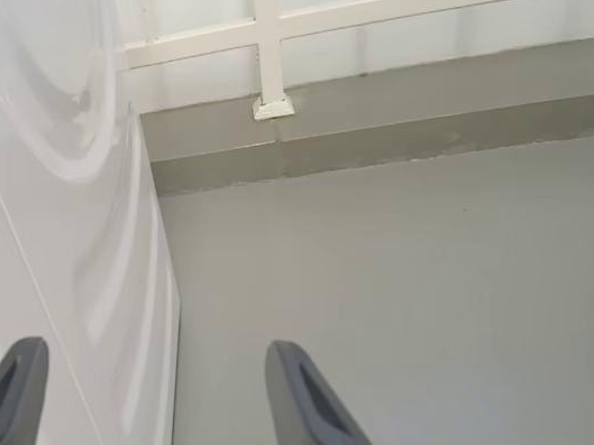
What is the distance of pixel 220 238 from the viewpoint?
2.564 ft

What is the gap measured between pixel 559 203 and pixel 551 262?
12.2cm

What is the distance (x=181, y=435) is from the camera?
522 mm

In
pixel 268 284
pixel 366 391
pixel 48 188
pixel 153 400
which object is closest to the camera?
pixel 48 188

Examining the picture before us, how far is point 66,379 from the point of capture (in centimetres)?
24.9

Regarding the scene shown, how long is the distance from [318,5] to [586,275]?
0.50 m

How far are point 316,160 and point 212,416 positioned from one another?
46.0 centimetres

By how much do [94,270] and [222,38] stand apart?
59.1cm

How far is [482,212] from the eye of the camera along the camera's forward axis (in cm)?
78.4

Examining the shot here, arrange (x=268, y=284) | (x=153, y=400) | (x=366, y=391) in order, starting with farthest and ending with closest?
1. (x=268, y=284)
2. (x=366, y=391)
3. (x=153, y=400)

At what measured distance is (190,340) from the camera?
625 mm

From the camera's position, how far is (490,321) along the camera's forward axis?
62.7 cm

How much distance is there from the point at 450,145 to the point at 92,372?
720 mm

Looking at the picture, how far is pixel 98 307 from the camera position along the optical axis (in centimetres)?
32.0

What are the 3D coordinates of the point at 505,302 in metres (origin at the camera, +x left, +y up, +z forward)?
(-0.213, -0.086, 0.651)

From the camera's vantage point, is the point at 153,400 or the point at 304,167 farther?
the point at 304,167

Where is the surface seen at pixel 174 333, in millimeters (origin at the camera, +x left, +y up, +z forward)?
(132, -126, 603)

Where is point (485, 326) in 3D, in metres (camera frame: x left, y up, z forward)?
(-0.186, -0.108, 0.622)

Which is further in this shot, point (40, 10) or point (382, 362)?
point (382, 362)

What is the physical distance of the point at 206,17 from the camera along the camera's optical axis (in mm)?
832

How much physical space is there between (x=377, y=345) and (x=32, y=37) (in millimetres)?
466

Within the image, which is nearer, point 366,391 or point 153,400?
point 153,400

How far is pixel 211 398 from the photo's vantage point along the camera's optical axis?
55.6 centimetres
